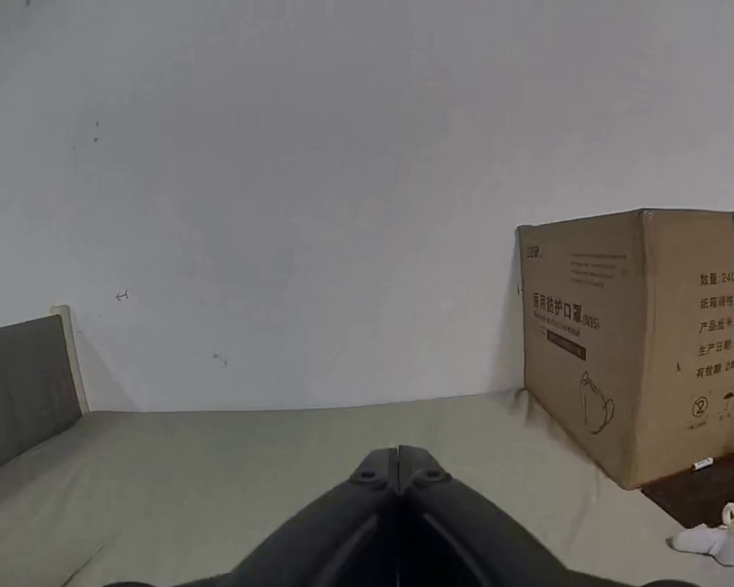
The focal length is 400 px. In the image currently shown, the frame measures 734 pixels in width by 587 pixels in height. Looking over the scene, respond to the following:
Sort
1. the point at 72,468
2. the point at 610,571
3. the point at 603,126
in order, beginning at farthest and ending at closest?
1. the point at 603,126
2. the point at 72,468
3. the point at 610,571

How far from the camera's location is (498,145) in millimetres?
1085

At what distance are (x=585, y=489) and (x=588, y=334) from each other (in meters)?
0.31

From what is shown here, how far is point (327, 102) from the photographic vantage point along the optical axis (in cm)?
108.8

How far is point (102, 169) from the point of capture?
1.12 meters

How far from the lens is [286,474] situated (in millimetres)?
780

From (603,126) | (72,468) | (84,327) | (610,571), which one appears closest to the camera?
(610,571)

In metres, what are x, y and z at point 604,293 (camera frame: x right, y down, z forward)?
(0.444, 0.001, 0.656)

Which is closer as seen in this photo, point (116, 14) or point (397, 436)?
point (397, 436)

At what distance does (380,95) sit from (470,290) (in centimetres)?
63.9

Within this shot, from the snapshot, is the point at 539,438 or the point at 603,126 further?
the point at 603,126

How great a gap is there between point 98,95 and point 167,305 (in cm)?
80.7

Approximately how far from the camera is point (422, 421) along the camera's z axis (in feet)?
3.28

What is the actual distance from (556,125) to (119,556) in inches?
59.13

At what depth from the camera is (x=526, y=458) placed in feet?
2.42

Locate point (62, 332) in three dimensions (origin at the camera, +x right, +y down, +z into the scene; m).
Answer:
(-1.061, 0.137, 1.120)

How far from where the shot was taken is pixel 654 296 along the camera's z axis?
520 mm

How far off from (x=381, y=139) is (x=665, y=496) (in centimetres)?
110.8

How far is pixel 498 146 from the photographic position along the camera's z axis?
1086mm

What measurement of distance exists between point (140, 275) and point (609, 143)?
1.57 meters

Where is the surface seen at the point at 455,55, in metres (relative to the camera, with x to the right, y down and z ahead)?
(0.263, -0.733, 1.056)

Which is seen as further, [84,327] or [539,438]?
[84,327]

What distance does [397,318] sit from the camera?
1.15 m
